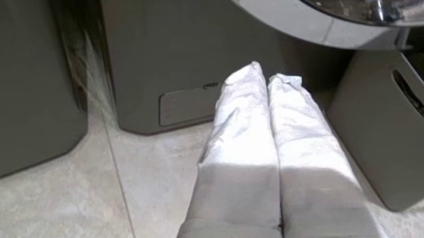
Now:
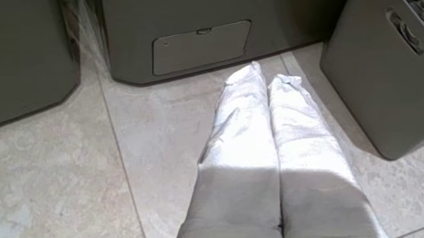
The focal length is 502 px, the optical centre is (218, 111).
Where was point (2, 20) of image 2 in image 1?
[12, 85]
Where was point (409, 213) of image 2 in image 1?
out of view
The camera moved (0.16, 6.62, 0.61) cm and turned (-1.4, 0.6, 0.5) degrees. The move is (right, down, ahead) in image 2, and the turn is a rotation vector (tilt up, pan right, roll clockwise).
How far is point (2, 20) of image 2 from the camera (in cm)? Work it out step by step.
Match in image 1: (12, 85)
Lens distortion: small
Without the rotation = (12, 85) rotated by (1.4, -0.6, -0.5) degrees = (5, 74)
Disparity in y = 74 - 20 = 54 px
Pixels from centre = 74 - 111 = -37 px
Depth = (focal length * move down - pixels from centre * move ahead) / disparity = (502 * 6.62 - (-37) * 0.61) / 54 = (3323.24 - (-22.57)) / 54 = 3345.81 / 54 = 62.0 cm
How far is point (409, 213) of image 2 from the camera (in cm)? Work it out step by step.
Match in image 1: out of view, so can't triangulate
Depth by eye ≈ 82.7 cm
